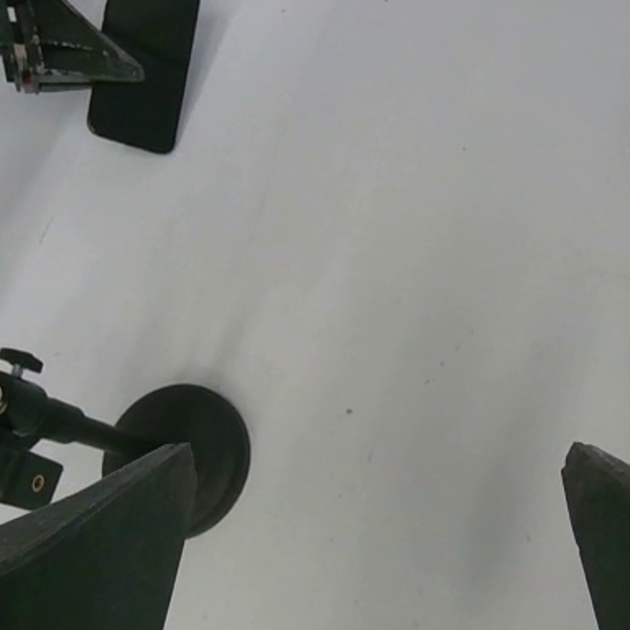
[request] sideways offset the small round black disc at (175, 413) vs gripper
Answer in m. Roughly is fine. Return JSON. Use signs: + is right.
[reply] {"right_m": -0.15}
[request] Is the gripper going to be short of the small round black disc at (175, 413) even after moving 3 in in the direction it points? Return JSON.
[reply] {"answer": true}
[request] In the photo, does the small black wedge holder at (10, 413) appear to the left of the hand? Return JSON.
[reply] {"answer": true}
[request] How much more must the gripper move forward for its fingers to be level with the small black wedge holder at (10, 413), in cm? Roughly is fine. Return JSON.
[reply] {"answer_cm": 10}
